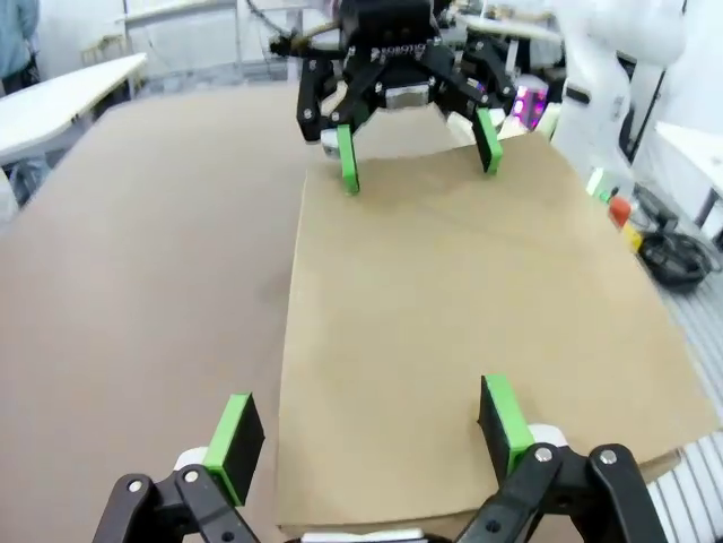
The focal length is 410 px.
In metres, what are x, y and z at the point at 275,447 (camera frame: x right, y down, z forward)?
(-0.053, 0.102, 0.227)

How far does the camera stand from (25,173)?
1.79 metres

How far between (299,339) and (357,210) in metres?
0.10

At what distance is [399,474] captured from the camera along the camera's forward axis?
0.446 feet

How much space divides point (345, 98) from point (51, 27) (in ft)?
14.30

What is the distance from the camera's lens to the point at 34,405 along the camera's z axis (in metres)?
0.22

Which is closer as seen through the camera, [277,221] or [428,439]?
[428,439]

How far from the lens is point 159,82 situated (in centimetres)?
317.4

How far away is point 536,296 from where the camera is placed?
18.2cm

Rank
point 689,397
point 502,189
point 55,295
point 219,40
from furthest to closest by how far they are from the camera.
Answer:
1. point 219,40
2. point 55,295
3. point 502,189
4. point 689,397

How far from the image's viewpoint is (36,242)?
347 millimetres

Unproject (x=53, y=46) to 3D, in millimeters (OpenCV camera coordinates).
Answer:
(-3003, -2228, 2649)

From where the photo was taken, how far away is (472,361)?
0.540ft

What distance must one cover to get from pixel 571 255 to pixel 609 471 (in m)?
0.14

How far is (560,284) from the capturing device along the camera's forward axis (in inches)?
7.28

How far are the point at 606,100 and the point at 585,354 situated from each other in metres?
0.55

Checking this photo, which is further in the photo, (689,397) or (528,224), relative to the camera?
(528,224)

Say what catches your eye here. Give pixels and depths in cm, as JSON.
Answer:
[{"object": "brown lid", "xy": [452, 307], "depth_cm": 18.6}]
